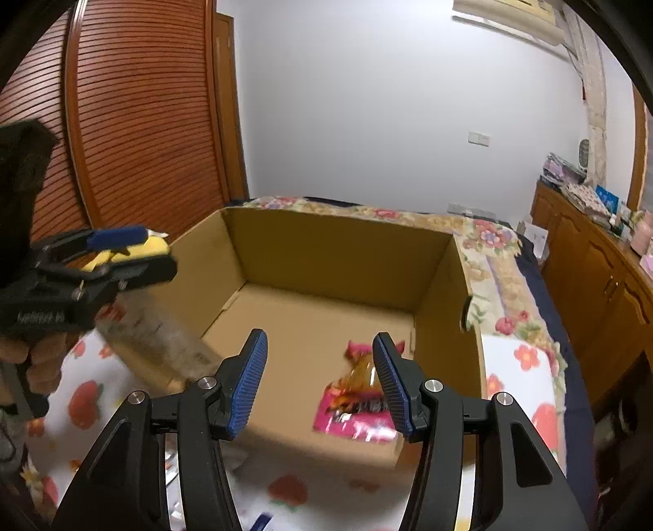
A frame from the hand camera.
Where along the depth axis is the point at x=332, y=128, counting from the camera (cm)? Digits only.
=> 171.1
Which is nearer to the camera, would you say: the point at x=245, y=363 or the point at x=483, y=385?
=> point at x=245, y=363
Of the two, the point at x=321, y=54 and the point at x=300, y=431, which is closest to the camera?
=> point at x=300, y=431
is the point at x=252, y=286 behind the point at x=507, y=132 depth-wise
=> No
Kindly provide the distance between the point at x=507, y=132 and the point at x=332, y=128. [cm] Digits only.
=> 136.8
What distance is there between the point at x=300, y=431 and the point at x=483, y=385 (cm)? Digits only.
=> 16.8
